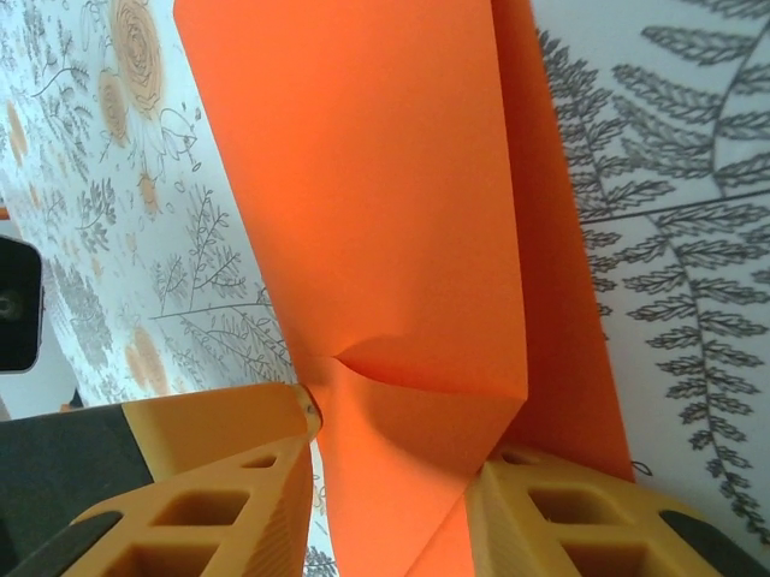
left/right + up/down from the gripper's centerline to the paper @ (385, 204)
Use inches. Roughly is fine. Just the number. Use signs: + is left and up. (0, 2)
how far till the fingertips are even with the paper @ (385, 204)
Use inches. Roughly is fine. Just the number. 1
